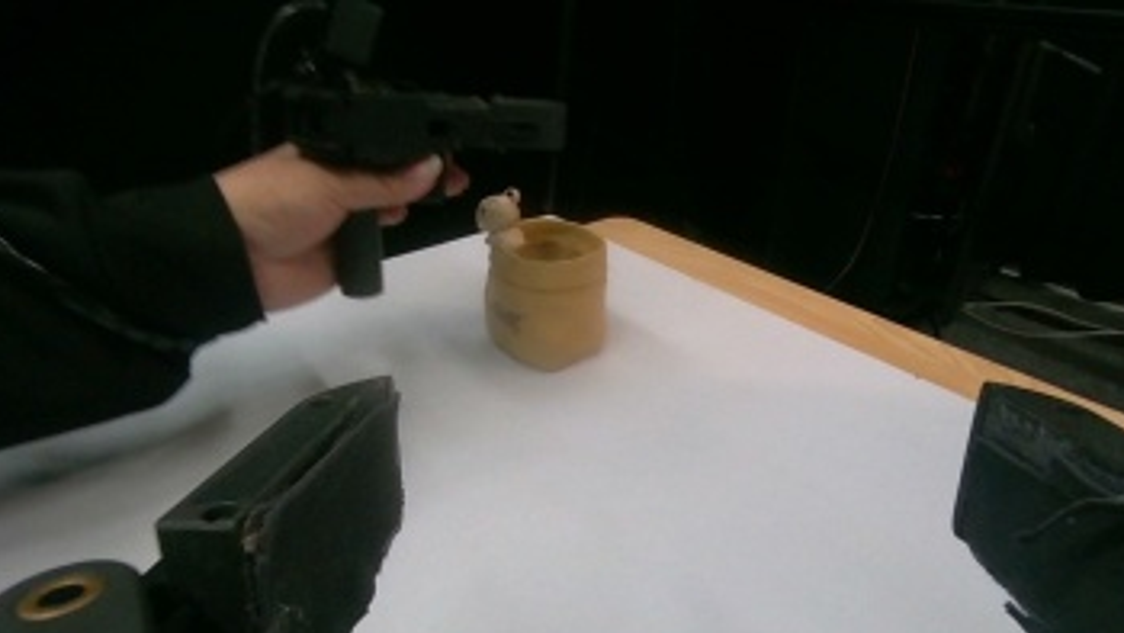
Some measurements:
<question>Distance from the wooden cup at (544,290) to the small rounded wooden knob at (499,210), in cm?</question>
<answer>Somewhere around 5.8 cm.</answer>
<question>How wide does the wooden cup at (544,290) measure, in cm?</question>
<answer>Just about 7.5 cm.</answer>
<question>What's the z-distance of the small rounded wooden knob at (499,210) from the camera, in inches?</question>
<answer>It's 16.9 in away.</answer>
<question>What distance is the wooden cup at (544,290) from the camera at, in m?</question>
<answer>That's 0.423 m.</answer>
